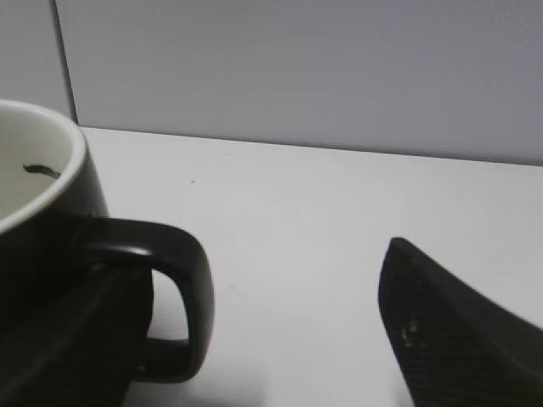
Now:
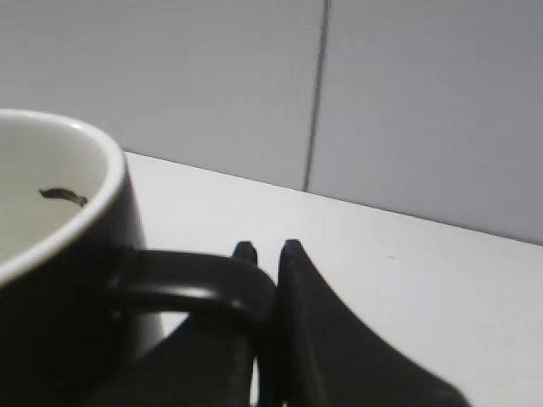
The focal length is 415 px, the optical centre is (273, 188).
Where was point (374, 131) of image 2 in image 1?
[108, 34]
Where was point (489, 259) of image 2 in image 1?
[251, 166]
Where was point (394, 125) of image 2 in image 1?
[128, 25]
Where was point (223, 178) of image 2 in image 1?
out of view
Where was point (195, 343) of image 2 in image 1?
on the gripper
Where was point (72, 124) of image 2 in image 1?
moved
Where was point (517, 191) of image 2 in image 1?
[278, 91]
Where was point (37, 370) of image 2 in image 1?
on the gripper
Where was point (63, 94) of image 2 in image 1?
out of view
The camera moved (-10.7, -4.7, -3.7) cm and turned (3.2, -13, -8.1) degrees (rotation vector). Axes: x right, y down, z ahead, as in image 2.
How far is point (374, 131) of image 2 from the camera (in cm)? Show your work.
Match in image 1: (108, 34)
Lens distortion: small
Without the rotation = (108, 34) rotated by (-3.2, 13, 8.1) degrees = (231, 54)
Disparity in x = 231 - 374 = -143 px
Pixels from centre = 231 - 273 = -42 px
Depth = (focal length * move right - pixels from centre * move ahead) / disparity = (415 * (-10.7) - (-42) * (-3.7)) / (-143) = (-4440.5 - 155.4) / (-143) = -4595.9 / (-143) = 32.1 cm
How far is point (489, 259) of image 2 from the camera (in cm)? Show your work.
Match in image 1: (251, 166)
Lens distortion: small
Without the rotation = (251, 166) rotated by (-3.2, 13, 8.1) degrees = (347, 193)
Disparity in x = 347 - 489 = -142 px
Pixels from centre = 347 - 273 = 74 px
Depth = (focal length * move right - pixels from centre * move ahead) / disparity = (415 * (-10.7) - 74 * (-3.7)) / (-142) = (-4440.5 - (-273.8)) / (-142) = -4166.7 / (-142) = 29.3 cm
